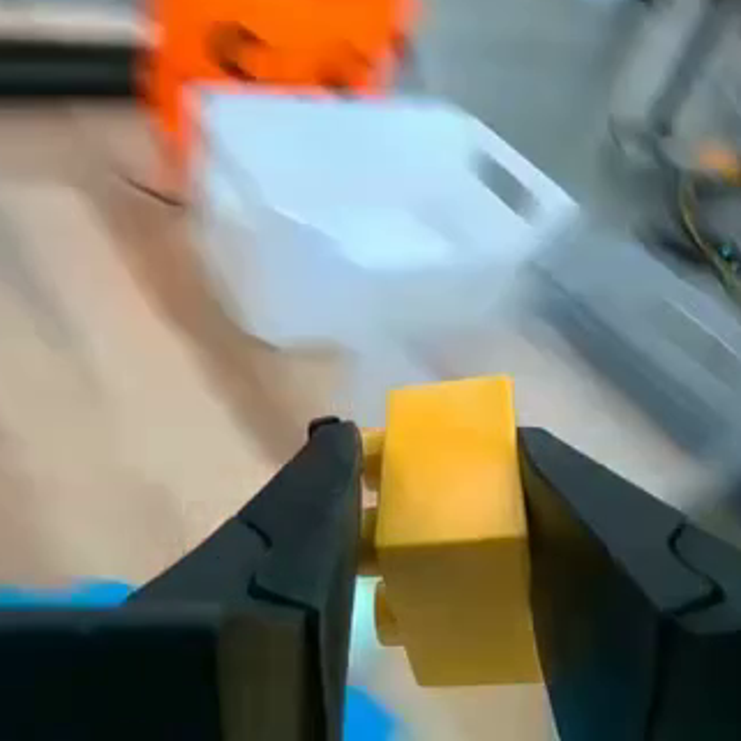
How big is the yellow brick @ (451, 515) along its longest side?
Options: 43 millimeters | 67 millimeters
43 millimeters

will need to grip the yellow brick @ (451, 515), how wide is it
Options: 18 millimeters | 37 millimeters | 73 millimeters
18 millimeters

So how far away from us is the yellow brick @ (451, 515) in this picture?
Options: 61 millimeters | 40 millimeters | 143 millimeters | 93 millimeters
93 millimeters

